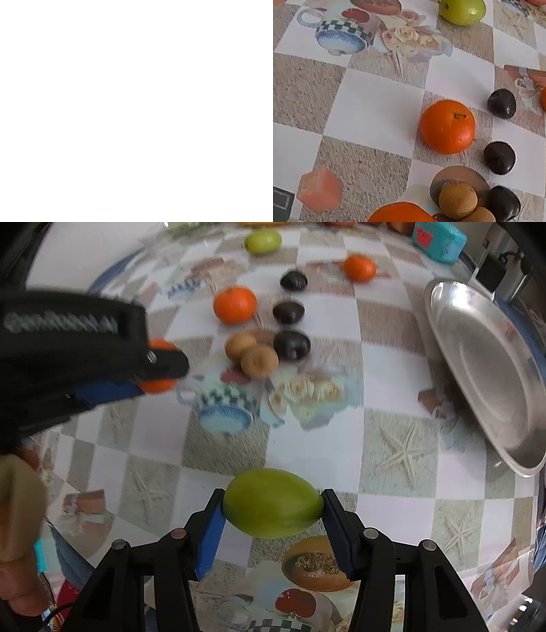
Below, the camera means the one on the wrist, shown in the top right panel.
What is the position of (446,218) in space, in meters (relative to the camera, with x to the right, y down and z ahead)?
(0.027, 0.076, 0.169)

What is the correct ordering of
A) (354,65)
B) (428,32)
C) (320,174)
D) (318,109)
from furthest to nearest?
(428,32) > (354,65) > (318,109) > (320,174)

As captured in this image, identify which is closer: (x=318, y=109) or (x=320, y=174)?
(x=320, y=174)

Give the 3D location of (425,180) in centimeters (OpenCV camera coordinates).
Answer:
(1.2, 5.0, 17.9)

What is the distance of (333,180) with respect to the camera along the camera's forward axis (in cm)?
16.1

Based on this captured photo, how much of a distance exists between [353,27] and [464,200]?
0.174 m

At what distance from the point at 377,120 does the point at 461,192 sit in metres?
0.080

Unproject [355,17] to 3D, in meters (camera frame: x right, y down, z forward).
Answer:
(-0.050, -0.091, 0.230)

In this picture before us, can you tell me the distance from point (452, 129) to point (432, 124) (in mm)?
13

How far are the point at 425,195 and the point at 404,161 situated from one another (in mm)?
29

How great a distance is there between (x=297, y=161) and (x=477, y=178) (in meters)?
0.136

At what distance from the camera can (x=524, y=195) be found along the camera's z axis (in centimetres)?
19.9

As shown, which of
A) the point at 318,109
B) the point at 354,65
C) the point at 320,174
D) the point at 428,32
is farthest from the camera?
the point at 428,32

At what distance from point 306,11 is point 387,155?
16.0 centimetres

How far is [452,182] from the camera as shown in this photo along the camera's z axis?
0.603 ft

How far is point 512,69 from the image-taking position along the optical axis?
0.260 meters

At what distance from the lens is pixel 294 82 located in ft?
0.608

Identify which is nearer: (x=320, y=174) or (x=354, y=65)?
(x=320, y=174)

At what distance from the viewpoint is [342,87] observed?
0.194 m

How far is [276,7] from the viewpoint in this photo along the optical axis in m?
0.215

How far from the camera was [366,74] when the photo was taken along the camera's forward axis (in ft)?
0.674

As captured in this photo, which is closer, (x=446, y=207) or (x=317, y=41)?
(x=446, y=207)

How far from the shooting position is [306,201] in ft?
0.489
